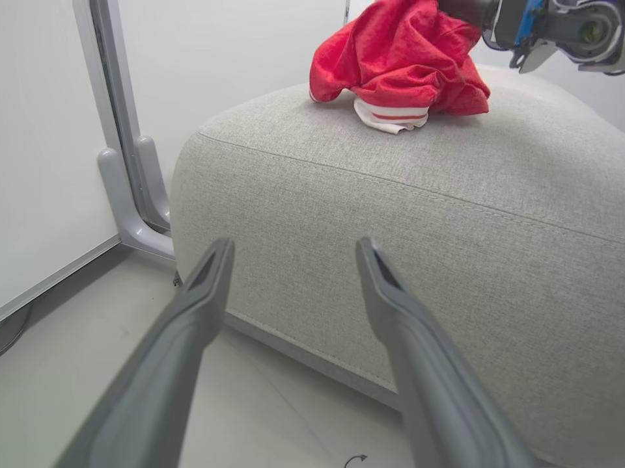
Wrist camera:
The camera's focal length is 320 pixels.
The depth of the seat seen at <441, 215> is 25.5cm.
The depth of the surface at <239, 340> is 52.8cm.
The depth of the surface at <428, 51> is 27.3cm.
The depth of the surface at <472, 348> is 27.3cm.
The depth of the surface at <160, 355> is 6.7cm.
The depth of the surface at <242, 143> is 33.2cm.
